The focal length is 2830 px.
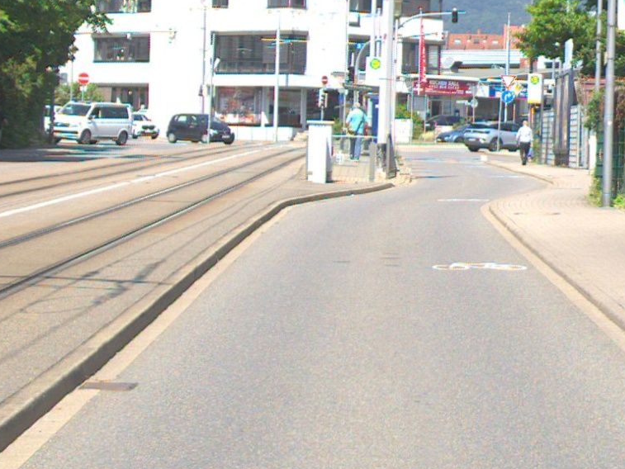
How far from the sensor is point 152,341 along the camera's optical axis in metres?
19.5

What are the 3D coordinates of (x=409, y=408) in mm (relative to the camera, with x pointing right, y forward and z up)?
(518, 15065, -916)

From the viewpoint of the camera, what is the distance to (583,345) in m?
19.3

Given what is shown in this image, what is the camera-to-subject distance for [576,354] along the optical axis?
18.6 meters

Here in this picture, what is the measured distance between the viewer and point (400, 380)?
1669 cm

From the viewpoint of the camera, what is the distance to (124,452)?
1320cm

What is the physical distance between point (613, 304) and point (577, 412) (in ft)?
28.1

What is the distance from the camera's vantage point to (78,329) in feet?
60.7

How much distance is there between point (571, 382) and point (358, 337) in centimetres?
338

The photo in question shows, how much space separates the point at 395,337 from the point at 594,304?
13.4 ft

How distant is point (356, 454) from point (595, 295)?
1162 centimetres

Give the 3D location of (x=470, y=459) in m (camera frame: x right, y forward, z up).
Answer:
(0.72, 12.90, -1.02)

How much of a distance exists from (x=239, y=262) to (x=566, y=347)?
10.8 m

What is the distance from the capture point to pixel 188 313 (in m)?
22.2

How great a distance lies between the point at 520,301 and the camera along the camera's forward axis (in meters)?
23.8

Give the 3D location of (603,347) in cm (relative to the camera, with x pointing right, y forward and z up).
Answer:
(197, 1906, -76)

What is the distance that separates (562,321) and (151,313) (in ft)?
10.5

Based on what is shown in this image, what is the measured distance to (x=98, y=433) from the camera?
13.8 meters
